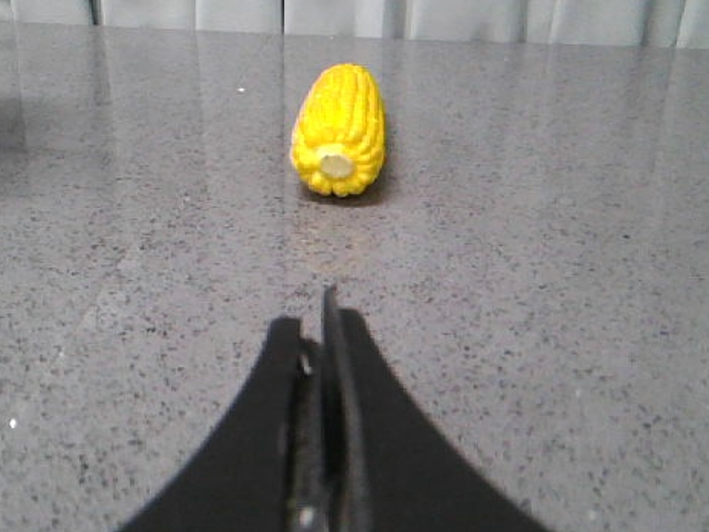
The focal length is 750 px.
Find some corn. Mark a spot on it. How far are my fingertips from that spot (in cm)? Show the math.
Where the fingertips would meet: pixel (322, 372), depth: about 11.7 cm
Corn: pixel (336, 133), depth: about 39.0 cm
Ahead = object depth - fingertip depth = 39.0 - 11.7 = 27.3 cm
Right of the fingertips: about 1.4 cm
Down from the fingertips: about -4.9 cm
Distance = sqrt(ahead^2 + right^2 + down^2) = sqrt(27.3^2 + 1.4^2 + (-4.9)^2) = 27.8 cm
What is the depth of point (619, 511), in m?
0.217
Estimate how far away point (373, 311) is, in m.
0.307
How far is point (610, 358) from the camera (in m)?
0.281
